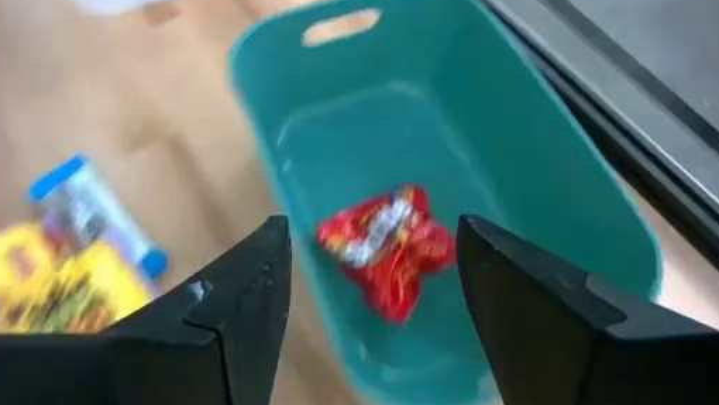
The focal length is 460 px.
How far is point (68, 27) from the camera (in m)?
0.34
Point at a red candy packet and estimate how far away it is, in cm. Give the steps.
Position in the image: (391, 244)
Endpoints: (353, 280), (430, 216)
Span in the image = √((430 - 353)² + (280 - 216)²) = 100 px
Physical span ≈ 5.6 cm
Distance = focal length × physical span / span in the image = 460 × 5.6 / 100 = 25.8 cm
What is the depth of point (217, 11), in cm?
35.5
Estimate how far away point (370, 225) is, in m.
0.26
